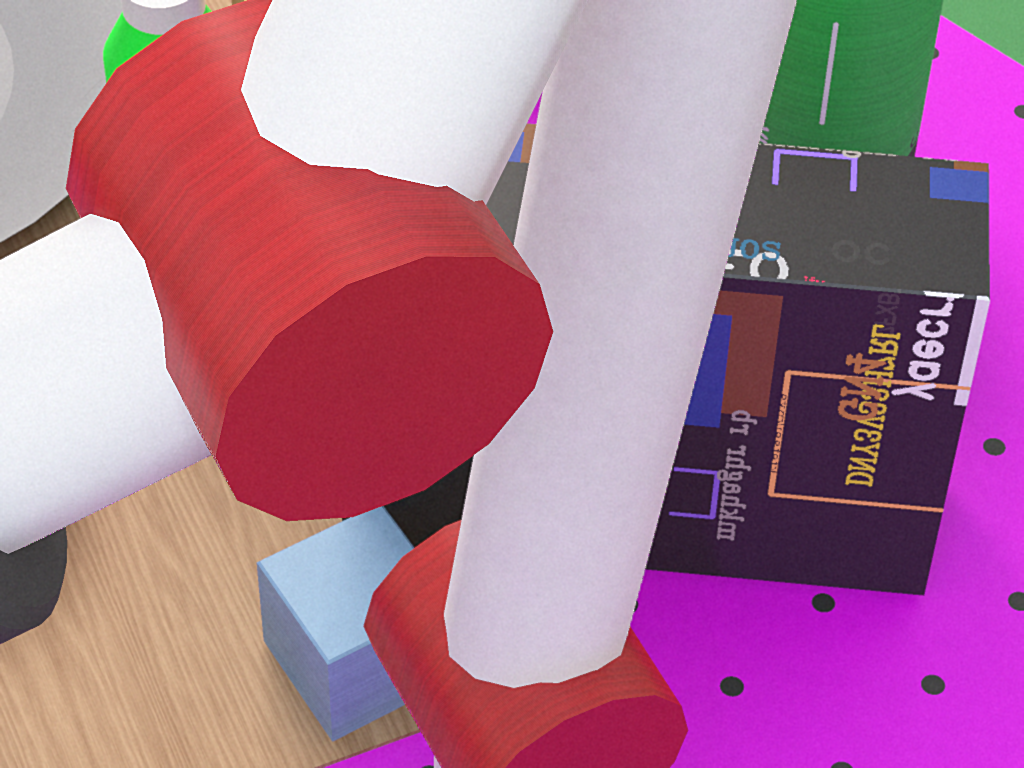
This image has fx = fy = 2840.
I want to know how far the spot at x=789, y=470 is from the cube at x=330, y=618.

16.0 cm

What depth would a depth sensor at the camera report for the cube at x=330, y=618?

91.9 cm

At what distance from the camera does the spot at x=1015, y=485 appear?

102.2 cm

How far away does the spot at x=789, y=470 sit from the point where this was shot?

94.0 cm

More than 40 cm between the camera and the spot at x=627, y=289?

yes

